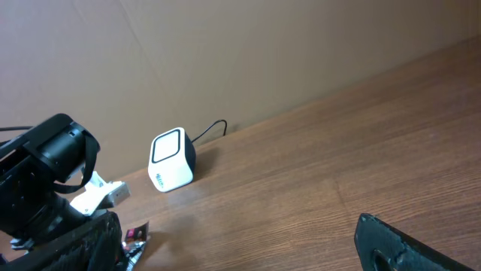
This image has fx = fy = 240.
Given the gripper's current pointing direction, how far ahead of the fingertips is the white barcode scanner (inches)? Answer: About 15.2 inches
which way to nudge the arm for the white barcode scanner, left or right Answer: Left
